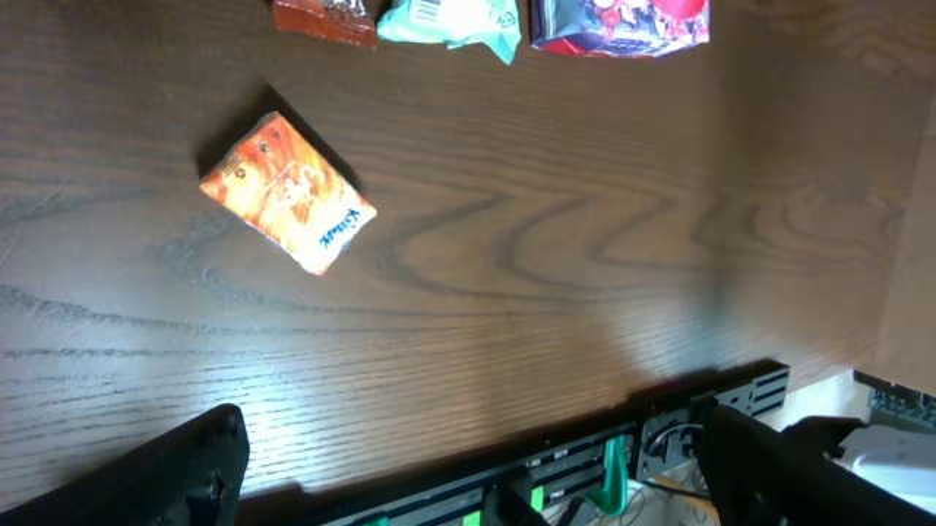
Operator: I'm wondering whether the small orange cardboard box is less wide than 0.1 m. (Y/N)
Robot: Y.
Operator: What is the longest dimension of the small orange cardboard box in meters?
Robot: 0.073 m.
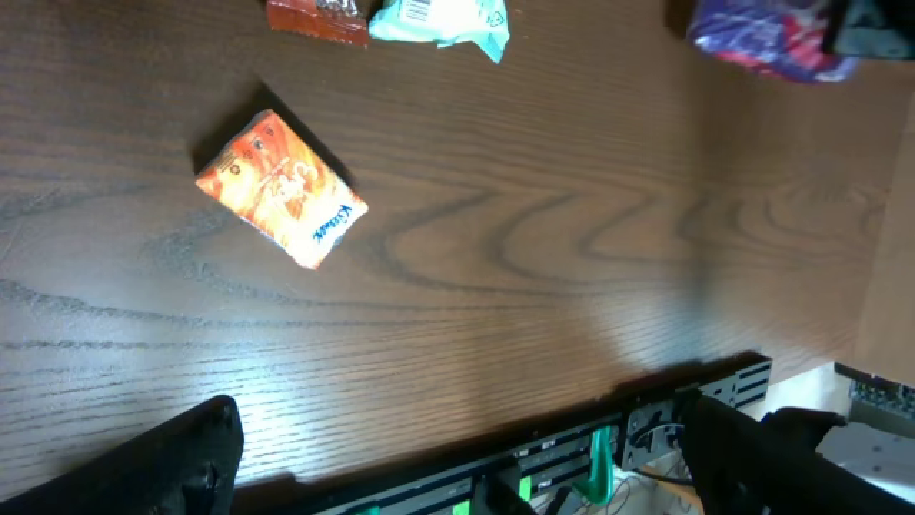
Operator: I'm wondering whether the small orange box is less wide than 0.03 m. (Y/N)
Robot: N.
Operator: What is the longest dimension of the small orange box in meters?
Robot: 0.073 m.
